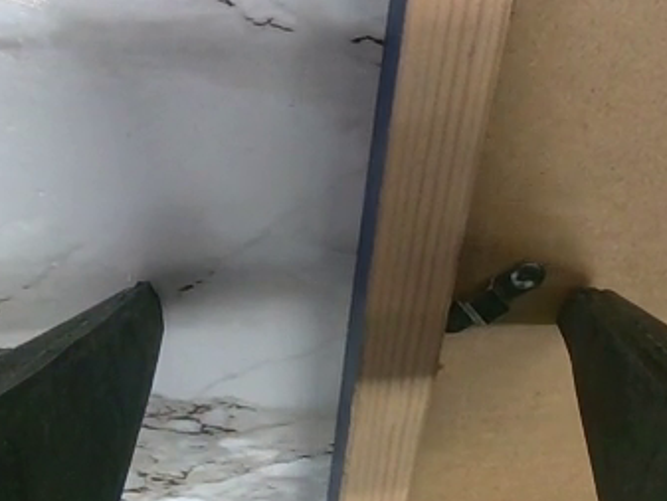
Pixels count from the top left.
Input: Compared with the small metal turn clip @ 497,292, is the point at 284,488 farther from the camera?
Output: Yep.
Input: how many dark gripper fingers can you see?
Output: two fingers
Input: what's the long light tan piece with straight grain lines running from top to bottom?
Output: it's a strip of wood that looks like the side of a frame.
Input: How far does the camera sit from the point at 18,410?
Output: 3.8 inches, roughly.
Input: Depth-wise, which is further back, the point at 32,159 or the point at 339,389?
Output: The farther one is the point at 339,389.
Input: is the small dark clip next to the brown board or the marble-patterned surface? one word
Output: board
